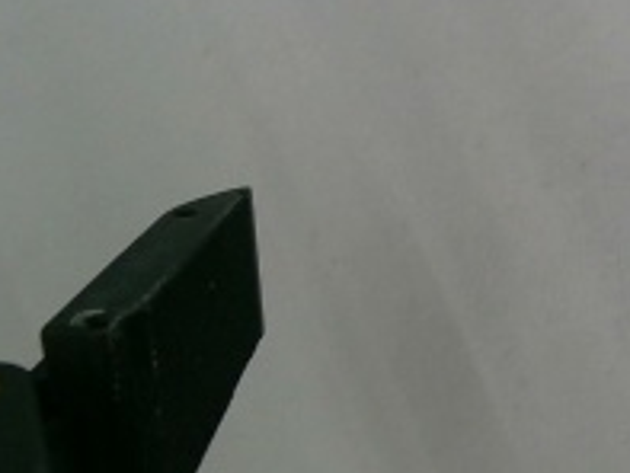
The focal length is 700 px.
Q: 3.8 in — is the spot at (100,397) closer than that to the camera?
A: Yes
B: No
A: A
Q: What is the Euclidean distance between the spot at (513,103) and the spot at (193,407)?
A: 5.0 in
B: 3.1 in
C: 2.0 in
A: A
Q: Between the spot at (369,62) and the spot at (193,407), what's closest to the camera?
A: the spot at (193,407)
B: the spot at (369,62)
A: A
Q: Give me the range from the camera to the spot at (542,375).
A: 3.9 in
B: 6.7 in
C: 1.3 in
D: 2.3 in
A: B
